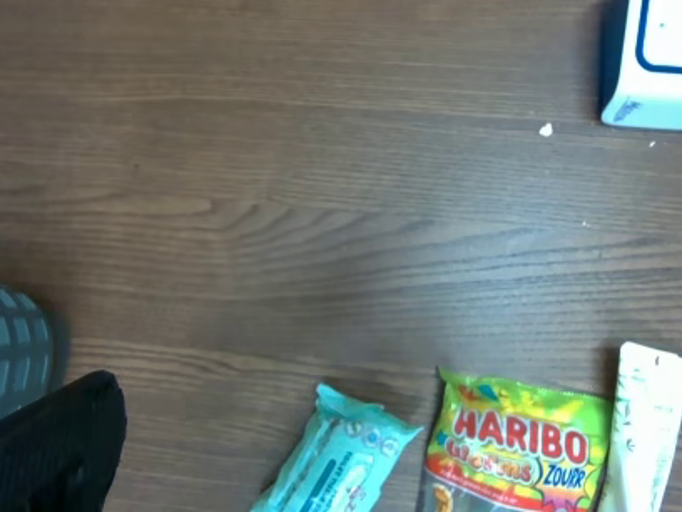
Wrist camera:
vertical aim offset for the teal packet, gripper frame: down 249 mm
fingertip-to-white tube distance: 368 mm
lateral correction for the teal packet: left
